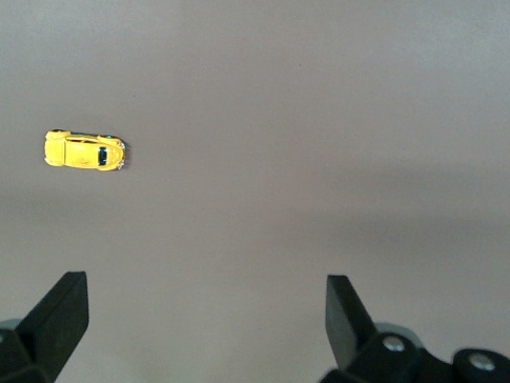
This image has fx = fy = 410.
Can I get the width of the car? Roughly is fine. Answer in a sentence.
The car measures 5cm across.

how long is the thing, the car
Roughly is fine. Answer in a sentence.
Measured end to end, the car is approximately 11cm.

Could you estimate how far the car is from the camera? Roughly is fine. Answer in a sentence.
The z-distance from the camera to the car is 53cm.

